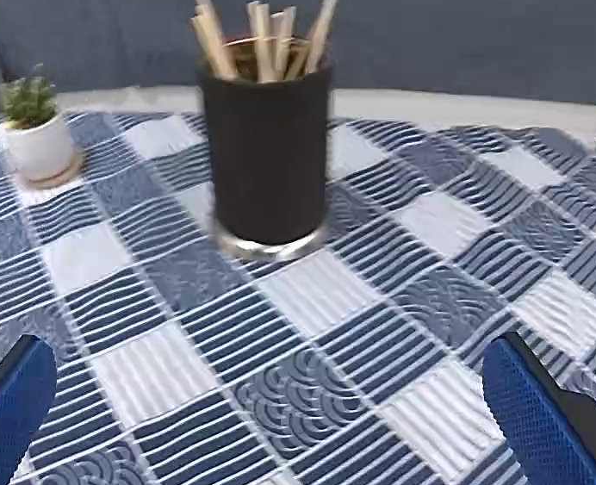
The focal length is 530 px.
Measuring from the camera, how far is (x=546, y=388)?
9.2 cm

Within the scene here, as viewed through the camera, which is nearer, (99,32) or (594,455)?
(594,455)

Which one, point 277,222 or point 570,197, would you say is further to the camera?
point 570,197

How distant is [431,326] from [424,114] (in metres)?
0.35

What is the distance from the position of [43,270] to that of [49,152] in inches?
5.83

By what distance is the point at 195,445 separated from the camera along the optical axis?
33.0cm

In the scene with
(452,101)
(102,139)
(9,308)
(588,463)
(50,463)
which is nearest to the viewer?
(588,463)

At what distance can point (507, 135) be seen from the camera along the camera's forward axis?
0.61m

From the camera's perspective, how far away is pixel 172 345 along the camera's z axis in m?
0.39

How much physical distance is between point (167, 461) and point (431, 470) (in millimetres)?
171

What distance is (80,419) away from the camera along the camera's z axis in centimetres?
33.9

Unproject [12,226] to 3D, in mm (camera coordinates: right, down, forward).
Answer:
(-296, -12, 496)

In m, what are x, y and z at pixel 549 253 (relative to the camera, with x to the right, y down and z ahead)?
(0.237, 0.015, 0.462)

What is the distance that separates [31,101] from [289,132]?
12.10 inches

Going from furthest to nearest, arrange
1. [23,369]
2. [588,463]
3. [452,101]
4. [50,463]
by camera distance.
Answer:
[452,101], [50,463], [23,369], [588,463]

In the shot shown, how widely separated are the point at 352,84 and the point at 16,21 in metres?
0.50

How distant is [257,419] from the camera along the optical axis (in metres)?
0.35

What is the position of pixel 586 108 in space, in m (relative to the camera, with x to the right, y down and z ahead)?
(0.417, -0.181, 0.660)

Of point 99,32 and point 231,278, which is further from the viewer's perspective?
point 99,32

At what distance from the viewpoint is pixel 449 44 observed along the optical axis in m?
0.63

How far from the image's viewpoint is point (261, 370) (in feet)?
1.24

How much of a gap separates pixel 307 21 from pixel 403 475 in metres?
0.54

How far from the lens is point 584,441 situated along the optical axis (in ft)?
0.25
